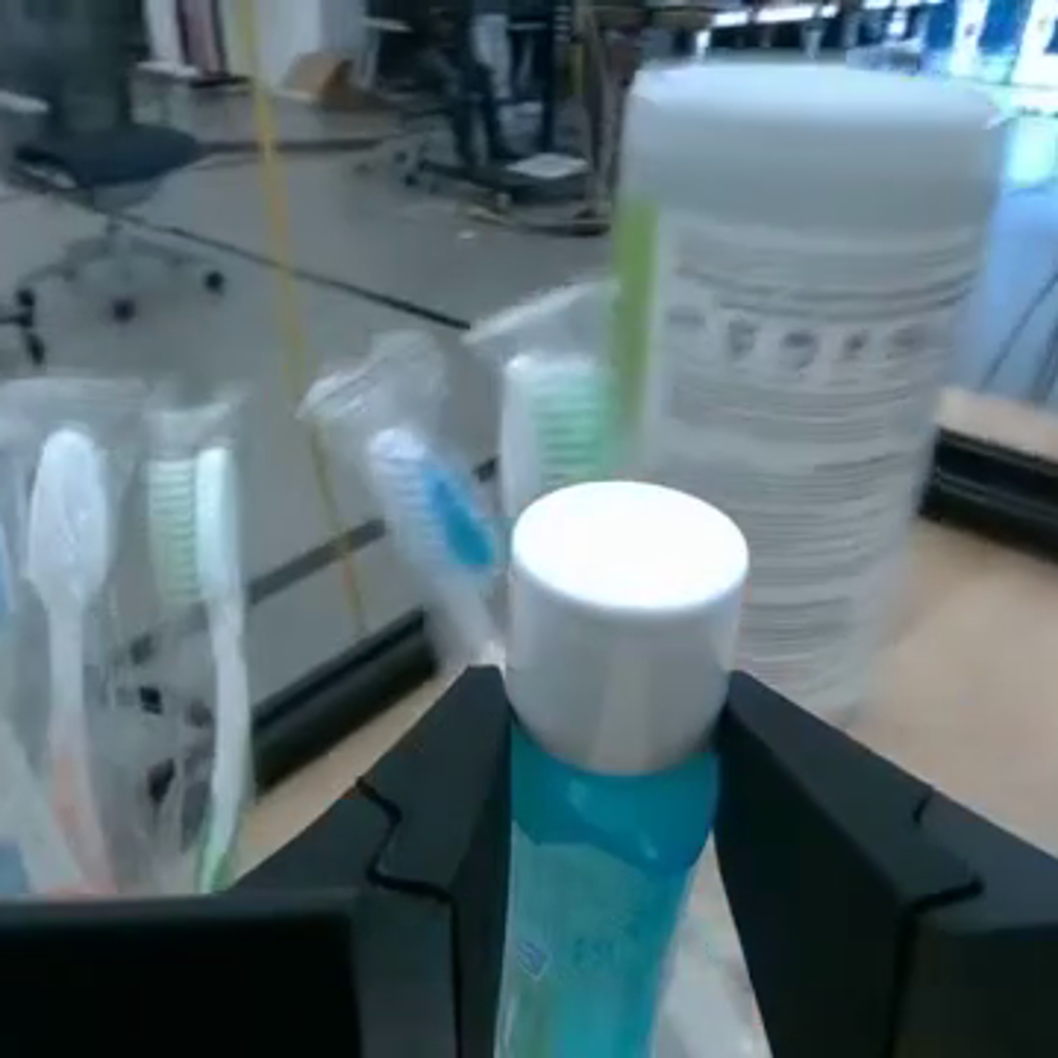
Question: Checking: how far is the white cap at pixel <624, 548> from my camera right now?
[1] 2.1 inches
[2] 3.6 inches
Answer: [2] 3.6 inches

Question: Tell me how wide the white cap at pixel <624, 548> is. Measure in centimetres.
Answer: 2.2 centimetres

